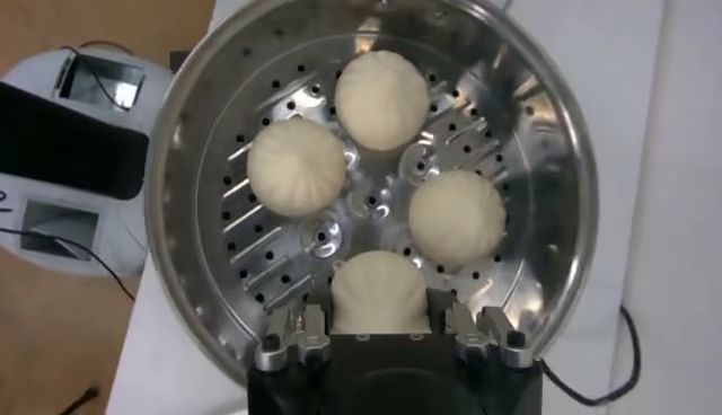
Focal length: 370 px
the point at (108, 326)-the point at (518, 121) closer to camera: point at (518, 121)
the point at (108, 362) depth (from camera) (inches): 42.7
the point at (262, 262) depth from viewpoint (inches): 11.7
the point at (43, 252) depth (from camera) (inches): 35.1
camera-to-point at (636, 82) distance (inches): 19.7
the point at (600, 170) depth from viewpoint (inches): 19.0
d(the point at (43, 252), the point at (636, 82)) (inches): 48.9
